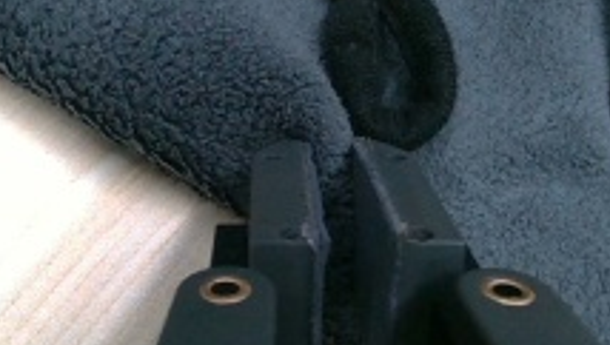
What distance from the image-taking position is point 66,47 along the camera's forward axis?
0.10 m

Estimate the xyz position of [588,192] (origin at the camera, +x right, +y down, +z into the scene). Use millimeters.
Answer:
(53, 4, 118)

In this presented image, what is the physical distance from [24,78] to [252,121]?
0.04 m

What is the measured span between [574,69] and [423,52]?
0.125 ft

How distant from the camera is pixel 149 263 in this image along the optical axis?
0.09 m

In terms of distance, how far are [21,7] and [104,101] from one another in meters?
0.02

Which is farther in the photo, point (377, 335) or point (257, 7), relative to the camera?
point (257, 7)

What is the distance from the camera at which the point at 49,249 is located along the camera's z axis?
0.342 ft

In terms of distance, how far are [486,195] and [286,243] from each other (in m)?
0.05

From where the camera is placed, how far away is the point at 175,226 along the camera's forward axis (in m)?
0.10

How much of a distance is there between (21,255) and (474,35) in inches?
4.06

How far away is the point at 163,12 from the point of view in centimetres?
10.1

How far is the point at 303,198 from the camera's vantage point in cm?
8.2

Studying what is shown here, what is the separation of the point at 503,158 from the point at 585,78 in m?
0.04

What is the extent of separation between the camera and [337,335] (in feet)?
0.30

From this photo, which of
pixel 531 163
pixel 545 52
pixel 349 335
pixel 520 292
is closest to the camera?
pixel 520 292

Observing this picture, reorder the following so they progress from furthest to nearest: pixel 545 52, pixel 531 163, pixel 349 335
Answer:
pixel 545 52, pixel 531 163, pixel 349 335

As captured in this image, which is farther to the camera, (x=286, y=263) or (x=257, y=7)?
(x=257, y=7)

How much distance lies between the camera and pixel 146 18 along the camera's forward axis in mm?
100

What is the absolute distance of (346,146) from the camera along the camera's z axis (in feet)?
0.33

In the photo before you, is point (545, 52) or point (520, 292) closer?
point (520, 292)

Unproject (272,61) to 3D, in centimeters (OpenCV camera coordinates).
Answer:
(-0.5, -1.8, 10.0)

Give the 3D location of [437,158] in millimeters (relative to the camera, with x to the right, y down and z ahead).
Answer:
(24, -3, 112)
